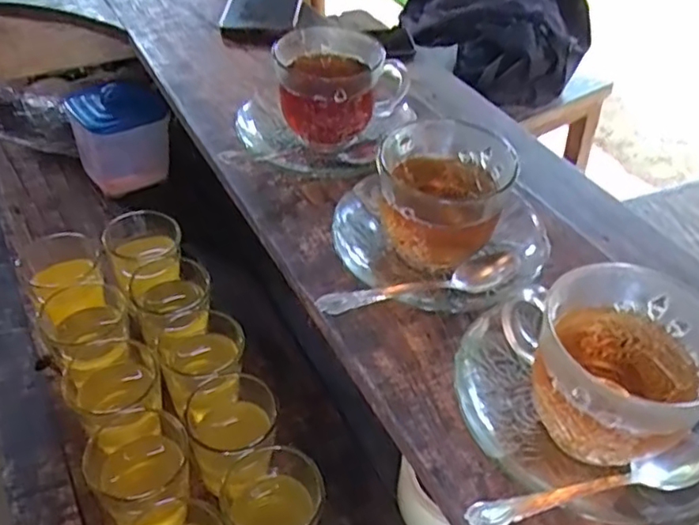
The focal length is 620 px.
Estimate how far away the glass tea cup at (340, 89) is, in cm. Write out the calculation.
Opposite edges: (278, 84), (408, 84)
True span ≈ 10.3 cm
Apparent span = 408 − 278 = 130 px
Distance from the camera = focal length × true span / apparent span = 620 × 10.3 / 130 = 49.1 cm
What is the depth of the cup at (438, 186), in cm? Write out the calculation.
Opposite edges: (448, 119), (448, 270)
True span ≈ 9.4 cm
Apparent span = 270 − 119 = 151 px
Distance from the camera = focal length × true span / apparent span = 620 × 9.4 / 151 = 38.6 cm
